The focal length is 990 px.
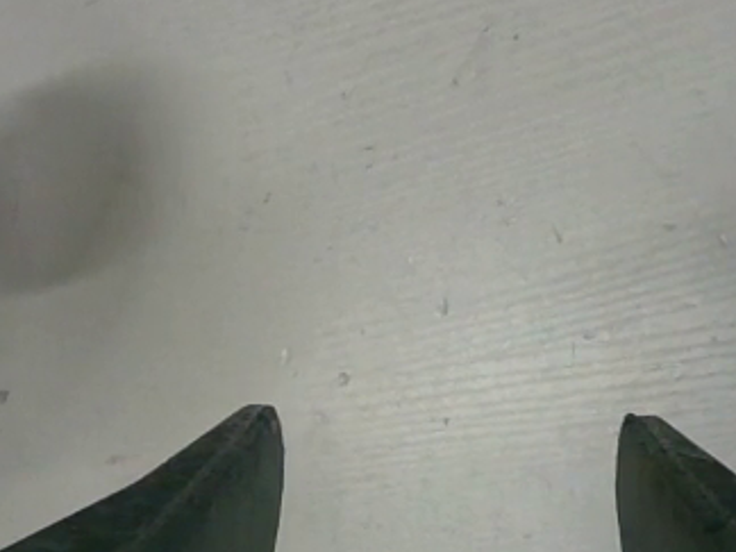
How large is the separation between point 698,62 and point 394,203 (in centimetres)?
9.7

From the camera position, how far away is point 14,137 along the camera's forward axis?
14.61 inches

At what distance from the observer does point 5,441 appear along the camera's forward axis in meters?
0.350

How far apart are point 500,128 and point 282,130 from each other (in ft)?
0.242

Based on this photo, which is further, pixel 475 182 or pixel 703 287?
pixel 475 182

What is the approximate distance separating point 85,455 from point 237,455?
0.230m

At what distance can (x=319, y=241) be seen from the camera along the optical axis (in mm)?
309

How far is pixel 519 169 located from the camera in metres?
0.284

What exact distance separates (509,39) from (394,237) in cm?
6.8

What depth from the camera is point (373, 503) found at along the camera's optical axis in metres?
0.287

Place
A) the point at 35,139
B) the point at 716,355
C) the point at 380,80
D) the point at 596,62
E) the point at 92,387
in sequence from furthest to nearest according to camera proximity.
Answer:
the point at 35,139, the point at 92,387, the point at 380,80, the point at 596,62, the point at 716,355

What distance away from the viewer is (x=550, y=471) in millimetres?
265

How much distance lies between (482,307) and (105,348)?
13.3 cm

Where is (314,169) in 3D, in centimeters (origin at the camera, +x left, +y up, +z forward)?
(1.6, 3.3, 31.4)

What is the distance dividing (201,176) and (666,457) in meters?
0.241

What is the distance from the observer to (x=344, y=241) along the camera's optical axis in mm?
305

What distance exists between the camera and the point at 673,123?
0.267 meters

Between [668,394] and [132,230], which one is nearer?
[668,394]

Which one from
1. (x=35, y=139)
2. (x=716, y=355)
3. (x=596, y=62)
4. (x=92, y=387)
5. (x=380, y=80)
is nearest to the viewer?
(x=716, y=355)

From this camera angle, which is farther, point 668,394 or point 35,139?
point 35,139

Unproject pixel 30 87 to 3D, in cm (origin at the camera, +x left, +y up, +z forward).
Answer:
(12.1, 6.8, 37.2)

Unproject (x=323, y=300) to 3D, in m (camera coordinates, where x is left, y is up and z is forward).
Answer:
(0.013, -0.008, 0.305)

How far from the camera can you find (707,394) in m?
0.251
